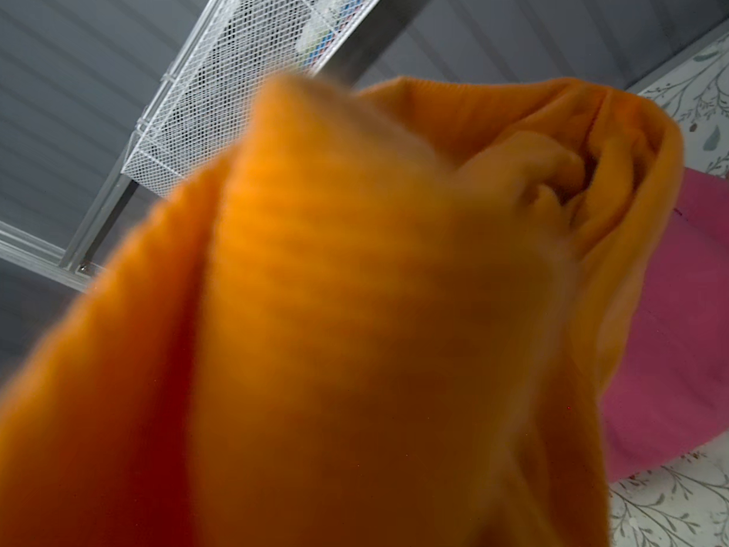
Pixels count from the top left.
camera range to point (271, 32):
419 mm
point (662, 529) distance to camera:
338 mm
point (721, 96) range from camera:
447 mm
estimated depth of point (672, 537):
331 mm
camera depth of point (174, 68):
512 mm
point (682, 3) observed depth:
450 mm
